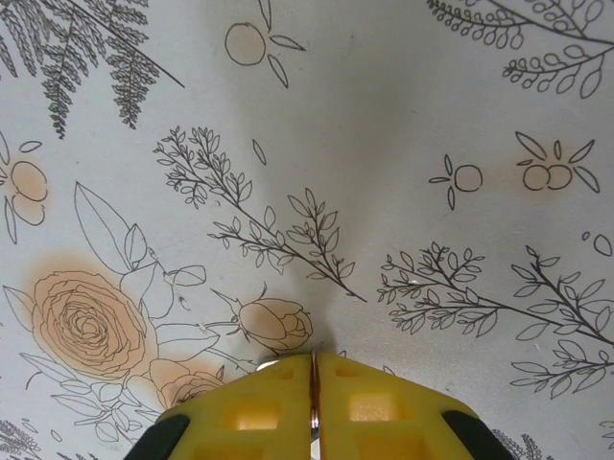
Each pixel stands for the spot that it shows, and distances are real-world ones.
### How far do you reckon point x=519, y=21 is from point x=69, y=284?
123 mm

### How far do you reckon point x=440, y=201 is from point x=389, y=338?
36 mm

### How far do you reckon point x=46, y=122 is from point x=106, y=105?
17 mm

### Camera distance of point x=69, y=284?
104 mm

### For point x=446, y=411 and point x=389, y=338, which is farther from the camera?
point x=389, y=338

### Is point x=46, y=122 or point x=519, y=21 the nearer one?
point x=519, y=21

